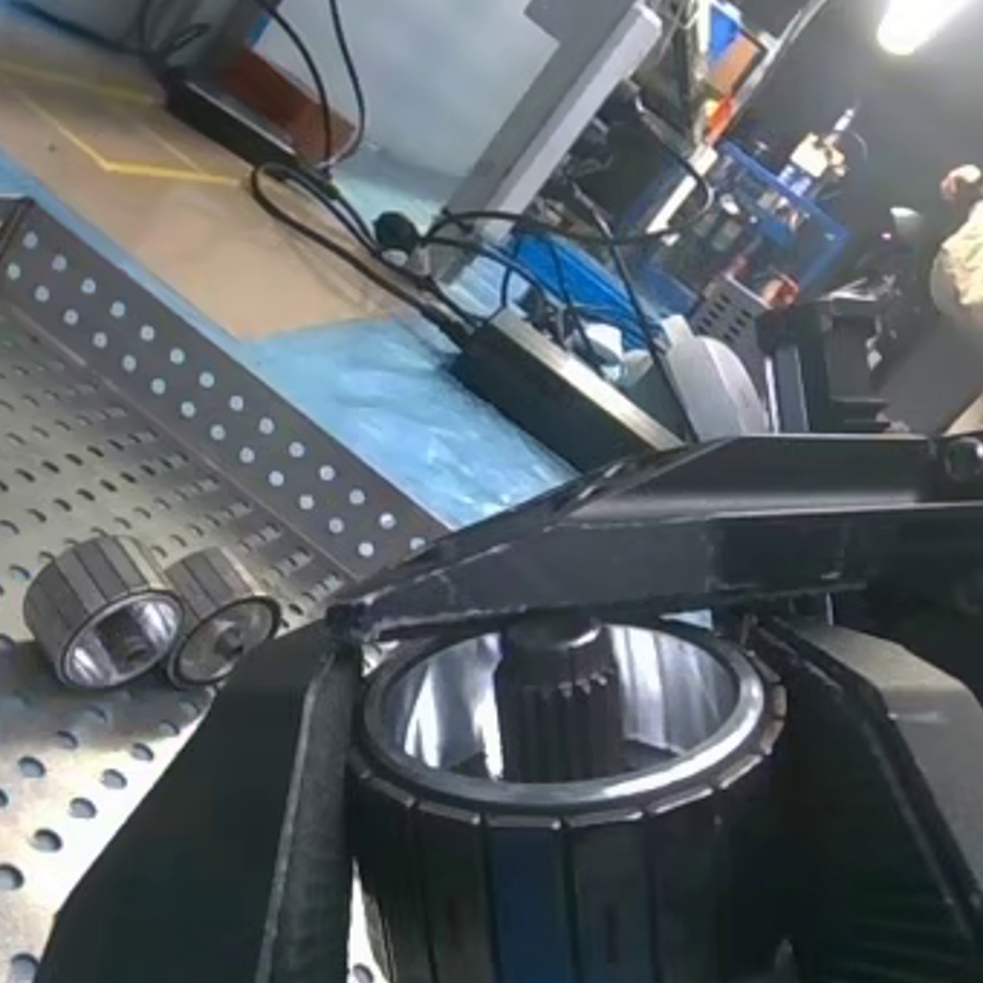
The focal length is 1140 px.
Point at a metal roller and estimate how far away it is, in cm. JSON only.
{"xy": [562, 822], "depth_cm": 7.5}
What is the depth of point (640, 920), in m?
0.08
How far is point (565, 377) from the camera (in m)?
0.79
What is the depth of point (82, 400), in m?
0.41
